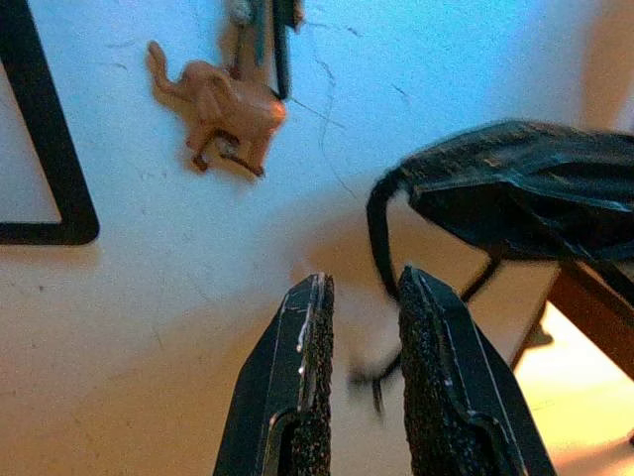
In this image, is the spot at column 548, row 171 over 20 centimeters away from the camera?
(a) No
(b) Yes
(a)
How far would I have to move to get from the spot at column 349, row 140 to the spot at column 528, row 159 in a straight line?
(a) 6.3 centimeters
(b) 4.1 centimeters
(a)
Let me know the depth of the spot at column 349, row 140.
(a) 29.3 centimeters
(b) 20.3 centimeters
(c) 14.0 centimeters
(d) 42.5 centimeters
(c)
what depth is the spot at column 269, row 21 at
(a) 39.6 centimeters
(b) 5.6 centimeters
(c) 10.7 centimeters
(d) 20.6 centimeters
(c)
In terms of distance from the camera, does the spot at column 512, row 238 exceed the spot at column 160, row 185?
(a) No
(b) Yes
(a)
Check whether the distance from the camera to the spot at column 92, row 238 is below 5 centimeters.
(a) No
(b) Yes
(a)
